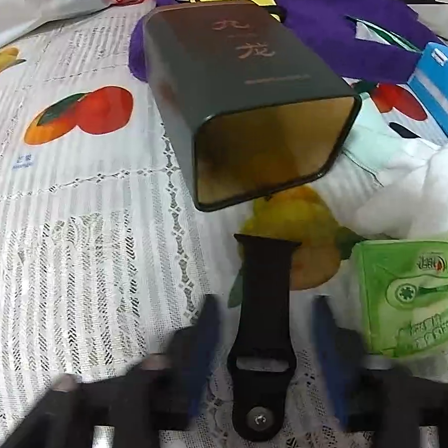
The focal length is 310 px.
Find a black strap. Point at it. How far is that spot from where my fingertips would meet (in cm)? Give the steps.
Where the fingertips would meet: pixel (264, 306), depth ~ 13.1 cm
Black strap: pixel (263, 329), depth ~ 12.1 cm
Ahead = object depth - fingertip depth = 12.1 - 13.1 = -1.0 cm
Right of the fingertips ~ 0.0 cm
Down from the fingertips ~ 0.7 cm
Total distance = sqrt(ahead**2 + right**2 + down**2) = sqrt((-1.0)**2 + 0.0**2 + 0.7**2) = 1.2 cm
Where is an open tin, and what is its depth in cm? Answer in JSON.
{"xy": [256, 108], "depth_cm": 10.8}
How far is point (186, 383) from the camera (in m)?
0.073
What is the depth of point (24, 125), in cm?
16.4
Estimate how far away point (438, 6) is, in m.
0.361
